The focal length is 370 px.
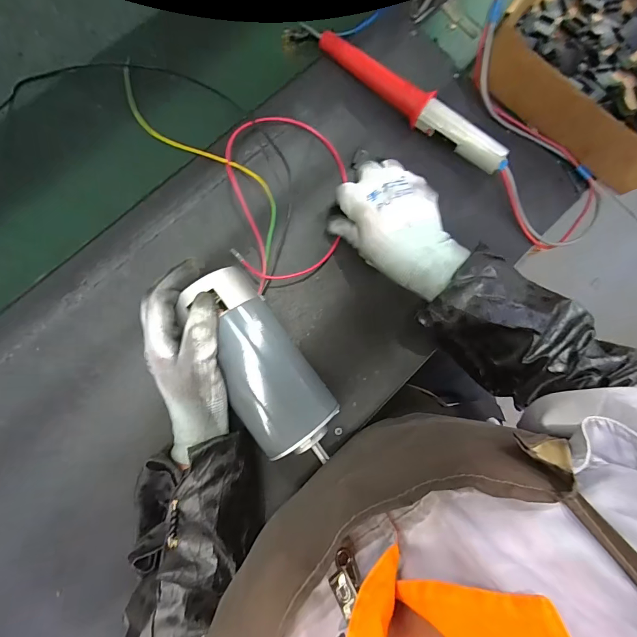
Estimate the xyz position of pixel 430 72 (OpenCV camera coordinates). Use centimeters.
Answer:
(14.1, -30.9, 45.9)

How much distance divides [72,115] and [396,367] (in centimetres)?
46.1

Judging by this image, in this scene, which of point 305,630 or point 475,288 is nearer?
point 305,630

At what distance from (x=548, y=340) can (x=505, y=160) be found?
21.2 centimetres

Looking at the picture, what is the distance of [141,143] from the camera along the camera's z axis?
408 millimetres

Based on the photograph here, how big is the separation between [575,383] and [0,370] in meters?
0.537

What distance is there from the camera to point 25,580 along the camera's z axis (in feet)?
1.138

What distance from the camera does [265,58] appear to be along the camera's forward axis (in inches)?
17.45

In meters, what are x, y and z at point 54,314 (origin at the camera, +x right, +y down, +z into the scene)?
(-0.271, -0.004, 0.375)

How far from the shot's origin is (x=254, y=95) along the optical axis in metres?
0.427

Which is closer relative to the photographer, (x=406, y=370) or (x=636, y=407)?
(x=636, y=407)

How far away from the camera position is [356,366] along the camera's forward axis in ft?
1.313

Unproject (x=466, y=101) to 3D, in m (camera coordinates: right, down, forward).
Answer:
(0.181, -0.265, 0.447)

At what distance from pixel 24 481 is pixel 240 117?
43.8 cm

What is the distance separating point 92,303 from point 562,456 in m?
0.422

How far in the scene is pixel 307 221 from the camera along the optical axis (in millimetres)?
417

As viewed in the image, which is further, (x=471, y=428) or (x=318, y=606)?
(x=471, y=428)

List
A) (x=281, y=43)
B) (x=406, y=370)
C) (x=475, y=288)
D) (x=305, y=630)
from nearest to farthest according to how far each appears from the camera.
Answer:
(x=305, y=630) → (x=475, y=288) → (x=406, y=370) → (x=281, y=43)

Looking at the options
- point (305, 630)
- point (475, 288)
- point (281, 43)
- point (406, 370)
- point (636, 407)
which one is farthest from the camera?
point (281, 43)

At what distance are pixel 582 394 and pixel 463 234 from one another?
23.9 centimetres

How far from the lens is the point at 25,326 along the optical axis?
372 millimetres

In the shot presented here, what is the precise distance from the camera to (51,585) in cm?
34.4

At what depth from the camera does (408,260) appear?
0.324m
